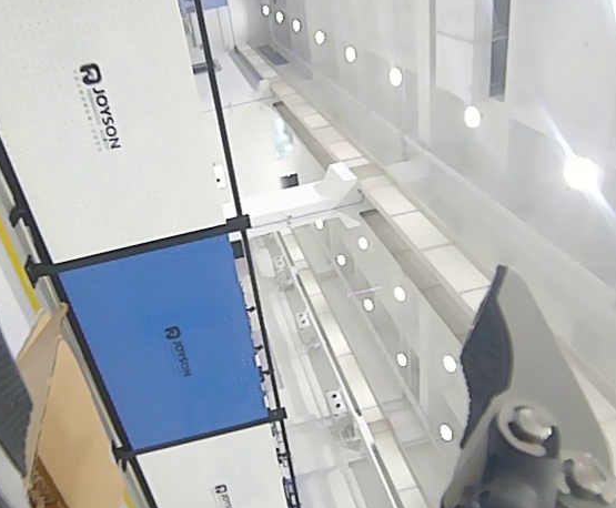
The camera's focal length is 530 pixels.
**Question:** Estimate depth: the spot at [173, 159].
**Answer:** 2.69 metres.

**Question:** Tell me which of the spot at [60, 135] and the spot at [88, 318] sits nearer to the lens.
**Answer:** The spot at [60, 135].

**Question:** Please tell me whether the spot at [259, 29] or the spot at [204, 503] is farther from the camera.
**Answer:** The spot at [259, 29].

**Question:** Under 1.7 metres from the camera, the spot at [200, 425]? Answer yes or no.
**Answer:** No.

